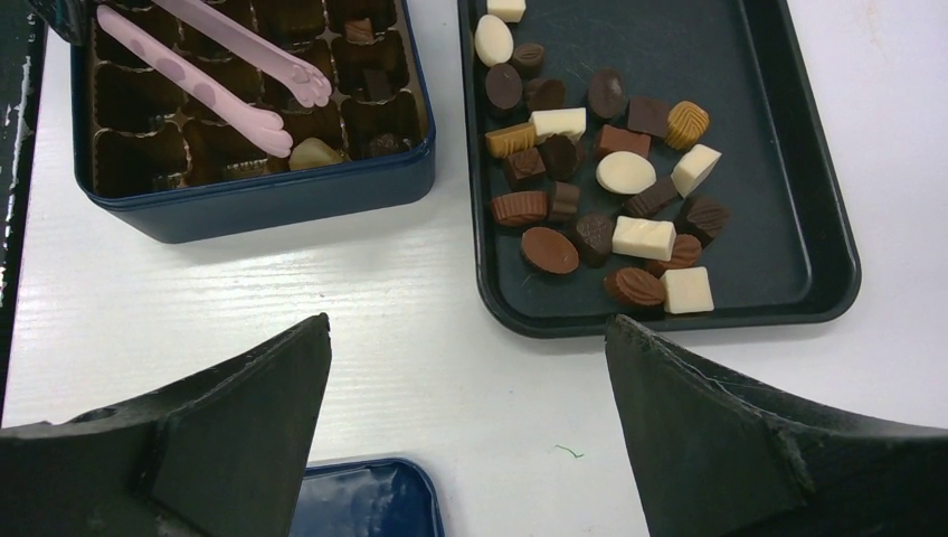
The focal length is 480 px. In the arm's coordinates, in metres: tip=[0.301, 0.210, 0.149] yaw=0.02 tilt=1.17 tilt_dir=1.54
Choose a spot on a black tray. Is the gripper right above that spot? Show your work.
Black tray: at (702, 50)
Spot straight below the gripper: (444, 365)
Error right in the image ≈ 0.192 m
Error up in the image ≈ 0.234 m
Image right, in the arm's axes = (cos(yaw), sin(yaw)) = (cos(0.02), sin(0.02)) = (1.000, 0.020)
Image up, in the arm's axes = (-sin(yaw), cos(yaw)) = (-0.020, 1.000)
Move = error right · image right + error up · image up = 0.192 · (1.000, 0.020) + 0.234 · (-0.020, 1.000) = (0.187, 0.238) m
New position = tip + move = (0.301, 0.210) + (0.187, 0.238) = (0.488, 0.448) m
Distance to move = √(0.187² + 0.238²) = 0.303 m
Lined up (within 0.02 m)? 0.303 ≥ 0.02, so no
